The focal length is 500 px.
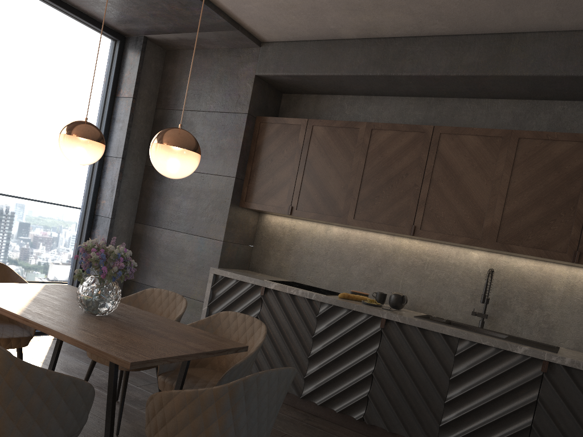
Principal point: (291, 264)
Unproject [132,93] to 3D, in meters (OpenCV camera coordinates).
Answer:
(-1.56, -1.67, 4.91)

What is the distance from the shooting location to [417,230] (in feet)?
12.8

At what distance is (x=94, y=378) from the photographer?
3.87 meters

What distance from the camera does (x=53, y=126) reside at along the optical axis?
459 cm

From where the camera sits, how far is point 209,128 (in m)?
4.83

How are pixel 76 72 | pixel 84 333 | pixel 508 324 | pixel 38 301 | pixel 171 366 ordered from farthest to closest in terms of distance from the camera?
pixel 76 72, pixel 508 324, pixel 171 366, pixel 38 301, pixel 84 333

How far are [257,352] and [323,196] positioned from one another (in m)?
1.94

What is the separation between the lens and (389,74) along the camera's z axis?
12.9 ft

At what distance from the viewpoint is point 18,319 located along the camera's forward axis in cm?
225

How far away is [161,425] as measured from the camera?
6.39ft

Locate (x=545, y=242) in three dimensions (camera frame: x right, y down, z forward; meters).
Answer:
(1.74, -0.15, 3.45)

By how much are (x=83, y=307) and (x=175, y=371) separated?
0.66 metres

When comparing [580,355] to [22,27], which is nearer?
[580,355]

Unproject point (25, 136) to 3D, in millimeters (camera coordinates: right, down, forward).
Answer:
(-2325, -1121, 4392)

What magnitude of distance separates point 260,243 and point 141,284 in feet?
4.27

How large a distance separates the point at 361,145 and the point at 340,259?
1038 mm

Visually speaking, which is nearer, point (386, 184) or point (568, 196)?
point (568, 196)

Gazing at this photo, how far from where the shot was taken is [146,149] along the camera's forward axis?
5.21 metres

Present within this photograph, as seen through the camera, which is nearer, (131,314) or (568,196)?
(131,314)

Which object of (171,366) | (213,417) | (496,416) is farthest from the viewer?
(496,416)

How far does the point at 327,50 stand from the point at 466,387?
2.90 m

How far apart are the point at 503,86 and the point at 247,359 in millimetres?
2761

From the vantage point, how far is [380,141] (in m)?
4.10
